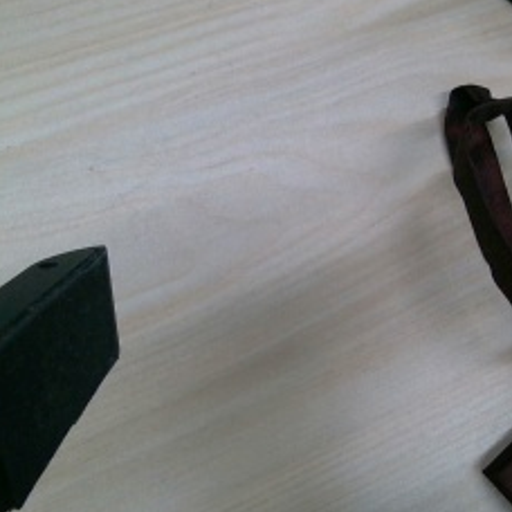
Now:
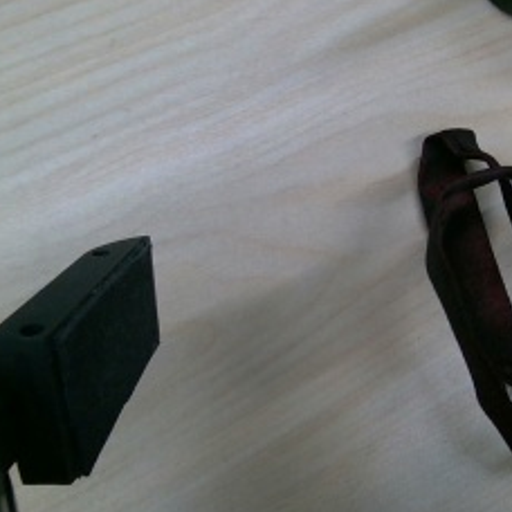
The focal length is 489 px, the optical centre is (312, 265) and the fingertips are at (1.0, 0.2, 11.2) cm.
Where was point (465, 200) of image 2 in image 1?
[481, 136]
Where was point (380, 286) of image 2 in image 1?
[413, 203]
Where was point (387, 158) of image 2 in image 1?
[419, 106]
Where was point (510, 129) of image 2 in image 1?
out of view
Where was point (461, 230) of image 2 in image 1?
[479, 159]
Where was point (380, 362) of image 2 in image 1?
[409, 264]
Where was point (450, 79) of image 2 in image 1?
[471, 51]
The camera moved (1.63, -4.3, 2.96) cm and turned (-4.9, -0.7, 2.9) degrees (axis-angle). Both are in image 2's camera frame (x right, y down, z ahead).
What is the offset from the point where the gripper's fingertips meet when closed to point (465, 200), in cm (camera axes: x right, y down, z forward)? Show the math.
Match in image 1: (481, 136)
Lens distortion: small
With the camera's turn undone = (481, 136) rotated by (4.9, 0.7, -2.9) degrees = (484, 81)
Shift in y = 81 - 200 = -119 px
Pixels from centre = 81 - 265 = -184 px
Depth = (focal length * move down - pixels from centre * move ahead) / shift = (489 * (-4.3) - (-184) * 2.96) / (-119) = (-2102.7 - (-544.64)) / (-119) = -1558.06 / (-119) = 13.1 cm
Right of the camera = (x - centre x) * depth / focal length = (465 - 312) * 13.1 / 489 = 4.1 cm
Down from the camera = (y - centre y) * depth / focal length = (200 - 265) * 13.1 / 489 = -1.7 cm
Offset = (right, down, depth) - fingertips = (4.1, -1.7, 13.1) - (1.0, 0.2, 11.2) = (3.1, -1.9, 1.9) cm
Between the fingers? no
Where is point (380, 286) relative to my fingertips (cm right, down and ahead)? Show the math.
Match in image 1: (413, 203)
Lens distortion: small
With the camera's turn undone = (413, 203) rotated by (4.9, 0.7, -2.9) degrees = (416, 154)
Shift in y = 154 - 286 = -132 px
Pixels from centre = 154 - 265 = -111 px
Depth = (focal length * move down - pixels from centre * move ahead) / shift = (489 * (-4.3) - (-111) * 2.96) / (-132) = (-2102.7 - (-328.56)) / (-132) = -1774.14 / (-132) = 13.4 cm
Right of the camera = (x - centre x) * depth / focal length = (380 - 312) * 13.4 / 489 = 1.9 cm
Down from the camera = (y - centre y) * depth / focal length = (286 - 265) * 13.4 / 489 = 0.6 cm
Offset = (right, down, depth) - fingertips = (1.9, 0.6, 13.4) - (1.0, 0.2, 11.2) = (0.9, 0.4, 2.2) cm
Between the fingers? no
